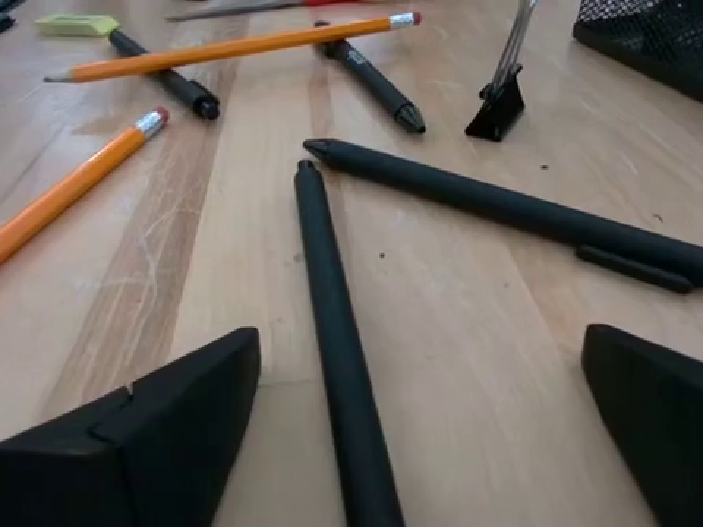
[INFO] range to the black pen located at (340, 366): 102 millimeters.
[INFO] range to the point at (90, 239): 153 millimeters.
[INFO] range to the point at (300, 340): 118 millimeters.
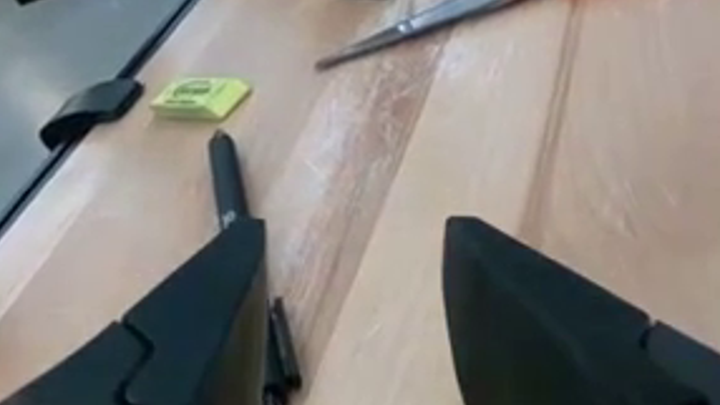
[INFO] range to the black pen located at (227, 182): 267 millimeters.
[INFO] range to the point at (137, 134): 349 millimeters.
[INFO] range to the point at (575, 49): 249 millimeters.
